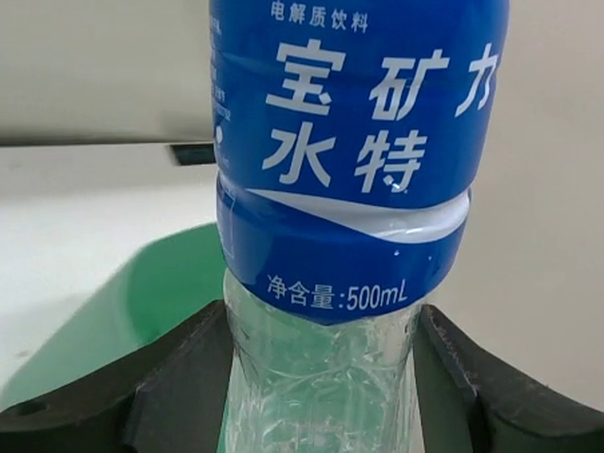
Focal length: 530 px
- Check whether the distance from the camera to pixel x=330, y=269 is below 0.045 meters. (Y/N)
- N
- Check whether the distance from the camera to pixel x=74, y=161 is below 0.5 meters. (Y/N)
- N
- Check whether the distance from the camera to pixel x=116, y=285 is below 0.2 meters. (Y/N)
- N
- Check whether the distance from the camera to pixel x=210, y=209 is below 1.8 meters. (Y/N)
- Y
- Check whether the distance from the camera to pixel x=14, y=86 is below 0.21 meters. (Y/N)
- N
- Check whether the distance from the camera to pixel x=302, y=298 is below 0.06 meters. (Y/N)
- N
